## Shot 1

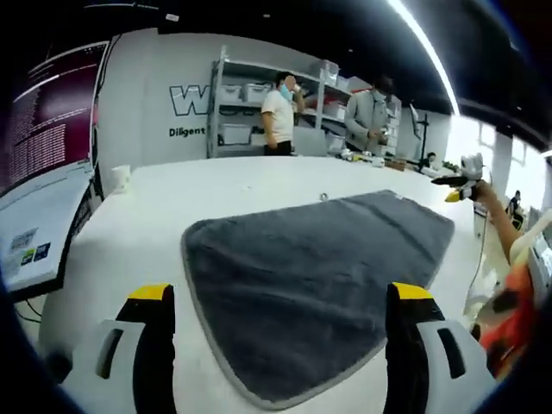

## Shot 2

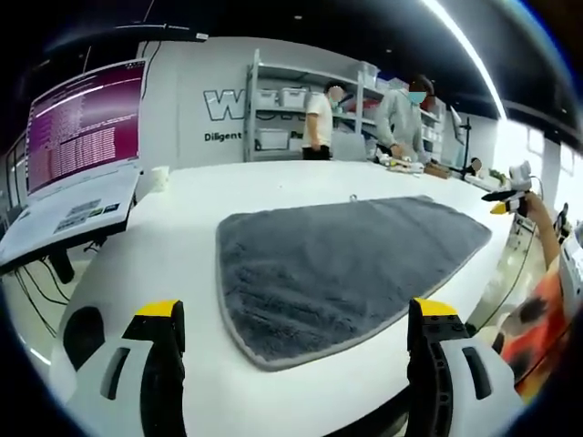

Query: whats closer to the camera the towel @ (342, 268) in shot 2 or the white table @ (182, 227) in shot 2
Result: Of the towel @ (342, 268) in shot 2 and the white table @ (182, 227) in shot 2, the one in front from the camera's view is the towel.
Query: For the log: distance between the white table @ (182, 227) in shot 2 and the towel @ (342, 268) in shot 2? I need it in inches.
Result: Going straight from the white table @ (182, 227) in shot 2 to the towel @ (342, 268) in shot 2 covers 12.5 inches.
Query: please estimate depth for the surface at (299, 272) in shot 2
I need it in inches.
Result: The distance from the camera to the surface at (299, 272) in shot 2 is 9.8 inches.
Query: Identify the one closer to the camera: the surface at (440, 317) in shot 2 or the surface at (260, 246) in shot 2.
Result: Between the surface at (440, 317) in shot 2 and the surface at (260, 246) in shot 2, the one more in the foreground is the surface at (440, 317) in shot 2.
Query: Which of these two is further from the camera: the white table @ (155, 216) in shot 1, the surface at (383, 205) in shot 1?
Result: For the white table @ (155, 216) in shot 1 versus the surface at (383, 205) in shot 1, the deeper object is the surface at (383, 205) in shot 1.
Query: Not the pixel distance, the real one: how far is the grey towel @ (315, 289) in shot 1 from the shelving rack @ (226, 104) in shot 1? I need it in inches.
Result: The actual distance between the grey towel @ (315, 289) in shot 1 and the shelving rack @ (226, 104) in shot 1 is close to 86.4 inches.
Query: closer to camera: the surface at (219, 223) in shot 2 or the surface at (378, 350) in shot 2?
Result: Between the surface at (219, 223) in shot 2 and the surface at (378, 350) in shot 2, the lens is nearest to the surface at (378, 350) in shot 2.
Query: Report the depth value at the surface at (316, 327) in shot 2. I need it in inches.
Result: The depth of the surface at (316, 327) in shot 2 is 6.7 inches.
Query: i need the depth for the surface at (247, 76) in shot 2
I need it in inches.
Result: The picture puts the surface at (247, 76) in shot 2 at a depth of 84.5 inches.
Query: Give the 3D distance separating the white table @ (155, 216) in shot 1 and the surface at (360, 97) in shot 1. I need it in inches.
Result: The surface at (360, 97) in shot 1 lies at a distance from the white table @ (155, 216) in shot 1 of about 73.3 inches.
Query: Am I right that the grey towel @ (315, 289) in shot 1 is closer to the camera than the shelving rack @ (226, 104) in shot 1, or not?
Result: Yes.
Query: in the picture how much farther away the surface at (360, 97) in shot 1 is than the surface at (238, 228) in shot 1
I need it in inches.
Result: The offset in depth of the surface at (360, 97) in shot 1 relative to the surface at (238, 228) in shot 1 is 43.4 inches.
